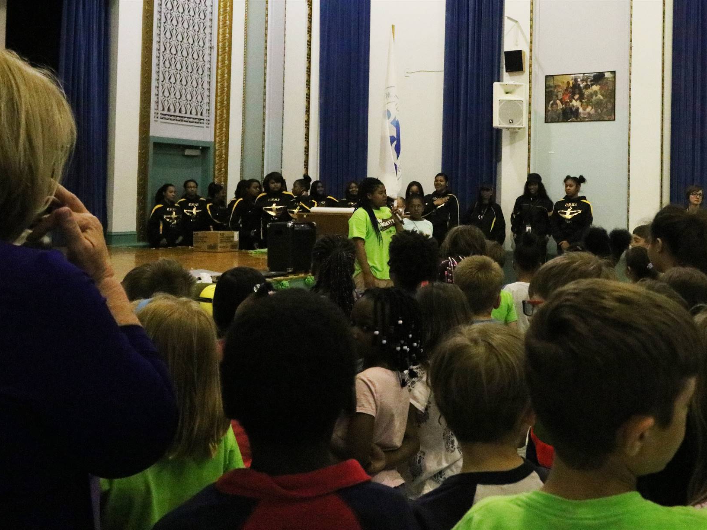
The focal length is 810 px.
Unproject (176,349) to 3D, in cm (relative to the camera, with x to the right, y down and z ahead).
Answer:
(-37, 18, 168)

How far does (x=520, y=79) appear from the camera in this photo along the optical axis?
11.7 m

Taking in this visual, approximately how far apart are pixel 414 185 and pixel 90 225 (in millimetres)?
10654

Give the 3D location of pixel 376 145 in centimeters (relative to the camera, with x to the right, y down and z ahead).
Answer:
(37, -193, 1303)

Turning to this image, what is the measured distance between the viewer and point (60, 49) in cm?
1088

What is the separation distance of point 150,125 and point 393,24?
154 inches

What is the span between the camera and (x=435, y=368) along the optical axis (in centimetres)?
173

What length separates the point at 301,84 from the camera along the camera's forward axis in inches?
534

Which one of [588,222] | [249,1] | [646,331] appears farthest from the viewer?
[249,1]

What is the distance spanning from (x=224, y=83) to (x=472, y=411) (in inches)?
472

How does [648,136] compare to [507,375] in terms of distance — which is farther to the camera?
[648,136]

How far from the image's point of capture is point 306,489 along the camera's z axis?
3.74ft

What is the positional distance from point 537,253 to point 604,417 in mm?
3507

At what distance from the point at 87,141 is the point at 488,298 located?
29.7ft

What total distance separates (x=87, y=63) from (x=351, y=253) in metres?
8.02

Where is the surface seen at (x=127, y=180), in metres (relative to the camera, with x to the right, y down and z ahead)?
(-3.31, -1.24, 11.85)

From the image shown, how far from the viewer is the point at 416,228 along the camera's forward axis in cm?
711

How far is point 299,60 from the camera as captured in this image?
13.5 meters

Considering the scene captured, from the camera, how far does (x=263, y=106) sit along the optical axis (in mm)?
13725

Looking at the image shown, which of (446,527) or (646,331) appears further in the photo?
(446,527)

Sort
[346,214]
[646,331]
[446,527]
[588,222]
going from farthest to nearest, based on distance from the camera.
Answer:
[588,222] → [346,214] → [446,527] → [646,331]

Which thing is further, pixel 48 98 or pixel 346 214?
pixel 346 214

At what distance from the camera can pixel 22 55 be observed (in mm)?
10725
